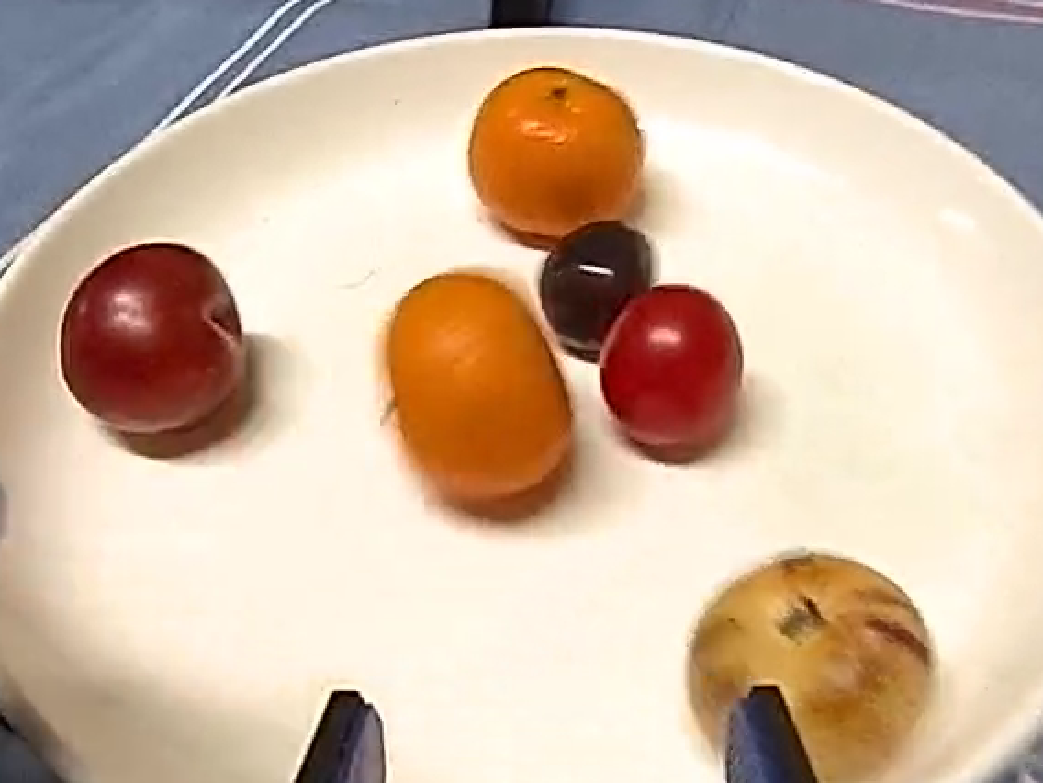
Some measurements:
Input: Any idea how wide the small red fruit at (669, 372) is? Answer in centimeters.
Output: Something like 2.9 cm.
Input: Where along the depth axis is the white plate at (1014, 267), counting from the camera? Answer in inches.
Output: Around 9.8 in.
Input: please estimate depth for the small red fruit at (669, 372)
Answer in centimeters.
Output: Depth: 22.2 cm.
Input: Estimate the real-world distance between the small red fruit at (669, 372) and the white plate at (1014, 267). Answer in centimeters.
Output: Just about 9.4 cm.
